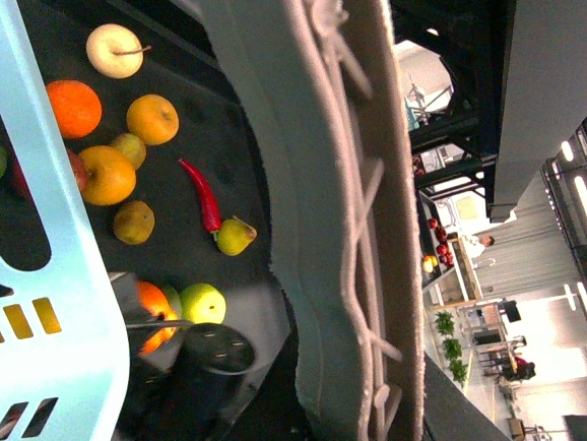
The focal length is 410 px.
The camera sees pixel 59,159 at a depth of 20.9 cm.
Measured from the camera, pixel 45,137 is 19.6 cm away.
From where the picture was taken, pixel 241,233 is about 79.0 cm away.
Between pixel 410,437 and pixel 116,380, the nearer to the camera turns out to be pixel 410,437.
